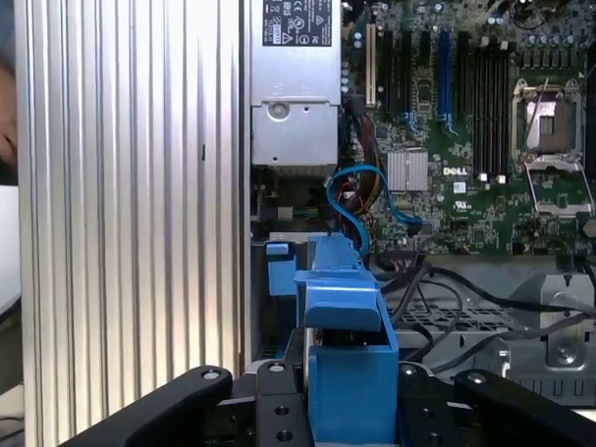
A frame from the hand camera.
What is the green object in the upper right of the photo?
It is a computer motherboard.
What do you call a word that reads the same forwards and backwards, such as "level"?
A palindrome
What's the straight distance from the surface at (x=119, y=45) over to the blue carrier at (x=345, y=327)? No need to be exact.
0.46 m
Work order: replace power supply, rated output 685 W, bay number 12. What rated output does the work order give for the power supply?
685 W
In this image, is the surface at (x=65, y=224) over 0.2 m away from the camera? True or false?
true
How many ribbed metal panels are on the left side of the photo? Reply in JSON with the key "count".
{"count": 1}
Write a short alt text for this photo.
A gripper holds a blue plastic part above the inside of an open desktop computer.
